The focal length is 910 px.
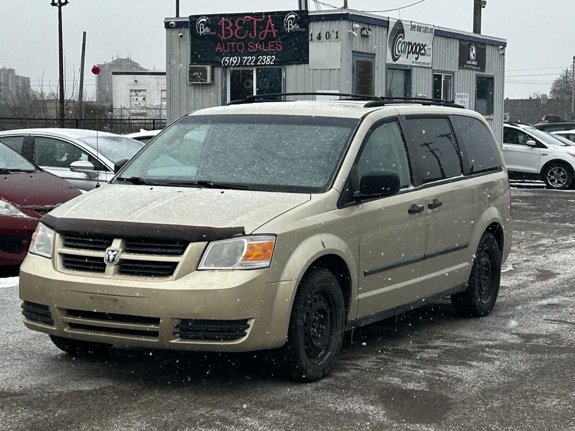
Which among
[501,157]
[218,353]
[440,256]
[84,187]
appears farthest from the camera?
[84,187]

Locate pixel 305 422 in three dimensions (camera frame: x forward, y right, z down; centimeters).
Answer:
(461, 9, 105)

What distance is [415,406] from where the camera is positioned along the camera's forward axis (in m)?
4.94

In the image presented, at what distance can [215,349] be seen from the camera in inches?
196

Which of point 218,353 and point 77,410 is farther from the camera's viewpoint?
point 218,353

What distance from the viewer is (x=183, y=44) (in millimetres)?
22422

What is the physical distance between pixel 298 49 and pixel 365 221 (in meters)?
15.7

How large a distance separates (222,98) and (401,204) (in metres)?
16.5

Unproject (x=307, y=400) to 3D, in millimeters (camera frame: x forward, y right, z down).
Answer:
(5000, 110, 1021)

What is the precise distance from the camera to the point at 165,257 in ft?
16.2

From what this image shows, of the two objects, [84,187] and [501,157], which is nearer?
[501,157]

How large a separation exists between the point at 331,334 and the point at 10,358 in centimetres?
213

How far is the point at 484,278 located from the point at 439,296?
0.95 meters

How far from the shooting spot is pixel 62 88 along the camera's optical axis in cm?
3600

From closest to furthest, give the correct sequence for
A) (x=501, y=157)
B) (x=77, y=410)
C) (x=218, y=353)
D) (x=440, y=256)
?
(x=77, y=410), (x=218, y=353), (x=440, y=256), (x=501, y=157)

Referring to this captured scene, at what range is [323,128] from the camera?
20.0 ft

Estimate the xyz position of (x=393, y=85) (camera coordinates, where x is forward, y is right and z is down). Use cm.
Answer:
(2281, 267, -328)

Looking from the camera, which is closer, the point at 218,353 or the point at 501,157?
the point at 218,353

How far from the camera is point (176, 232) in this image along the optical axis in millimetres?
4930

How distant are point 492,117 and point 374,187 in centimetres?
2260

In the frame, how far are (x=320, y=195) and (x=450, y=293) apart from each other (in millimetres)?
2049

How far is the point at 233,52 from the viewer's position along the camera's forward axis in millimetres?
21734

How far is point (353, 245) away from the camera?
566 centimetres
